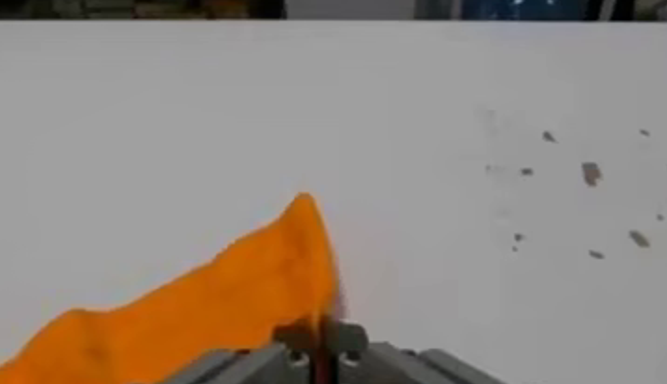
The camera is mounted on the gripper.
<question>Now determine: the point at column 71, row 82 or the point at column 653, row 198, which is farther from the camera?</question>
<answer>The point at column 71, row 82.</answer>
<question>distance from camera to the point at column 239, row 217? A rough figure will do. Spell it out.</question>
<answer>Two hundred seventy-five millimetres.</answer>
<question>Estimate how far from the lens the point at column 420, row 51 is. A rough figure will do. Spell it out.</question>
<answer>Three hundred eighty-one millimetres.</answer>
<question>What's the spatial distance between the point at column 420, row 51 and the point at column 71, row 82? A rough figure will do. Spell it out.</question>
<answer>Two hundred sixteen millimetres.</answer>
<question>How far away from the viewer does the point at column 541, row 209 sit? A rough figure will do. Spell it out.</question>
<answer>Two hundred seventy-seven millimetres.</answer>
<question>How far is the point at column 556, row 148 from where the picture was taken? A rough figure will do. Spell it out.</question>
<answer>Three hundred nine millimetres.</answer>
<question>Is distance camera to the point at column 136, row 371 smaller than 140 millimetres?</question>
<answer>No.</answer>
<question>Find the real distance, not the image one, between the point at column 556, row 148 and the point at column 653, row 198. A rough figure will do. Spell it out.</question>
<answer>Forty-nine millimetres.</answer>
